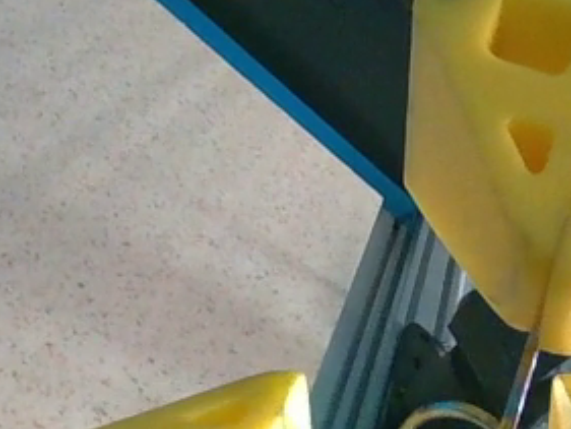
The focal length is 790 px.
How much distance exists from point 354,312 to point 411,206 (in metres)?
0.229

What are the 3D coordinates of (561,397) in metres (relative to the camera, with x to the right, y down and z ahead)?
(0.029, 0.019, 0.081)

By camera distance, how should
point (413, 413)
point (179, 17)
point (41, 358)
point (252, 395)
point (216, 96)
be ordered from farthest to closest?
1. point (179, 17)
2. point (216, 96)
3. point (413, 413)
4. point (41, 358)
5. point (252, 395)

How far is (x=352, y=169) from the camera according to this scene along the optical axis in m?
0.794

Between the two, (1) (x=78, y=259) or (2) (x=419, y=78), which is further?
(1) (x=78, y=259)

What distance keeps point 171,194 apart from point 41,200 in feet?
0.335

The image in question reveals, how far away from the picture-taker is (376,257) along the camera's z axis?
69.8 centimetres

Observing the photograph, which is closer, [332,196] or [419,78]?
[419,78]

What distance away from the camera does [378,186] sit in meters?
0.808

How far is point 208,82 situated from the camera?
2.340 feet

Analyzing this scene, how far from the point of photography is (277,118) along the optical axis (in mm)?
749

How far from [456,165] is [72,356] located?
380mm

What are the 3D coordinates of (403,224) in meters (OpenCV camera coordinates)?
(0.116, 0.010, 0.776)

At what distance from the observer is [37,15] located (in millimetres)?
618

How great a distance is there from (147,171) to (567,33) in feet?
1.665

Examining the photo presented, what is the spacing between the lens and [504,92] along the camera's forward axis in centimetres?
8.4

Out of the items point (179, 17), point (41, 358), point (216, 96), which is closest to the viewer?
point (41, 358)

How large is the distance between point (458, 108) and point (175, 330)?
1.397ft

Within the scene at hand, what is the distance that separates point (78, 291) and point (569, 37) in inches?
16.30

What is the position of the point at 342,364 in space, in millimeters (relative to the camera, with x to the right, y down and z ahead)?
(41, 104, 570)

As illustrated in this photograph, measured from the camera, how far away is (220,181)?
0.623 m

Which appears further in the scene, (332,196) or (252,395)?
(332,196)

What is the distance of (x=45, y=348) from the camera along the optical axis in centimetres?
43.4
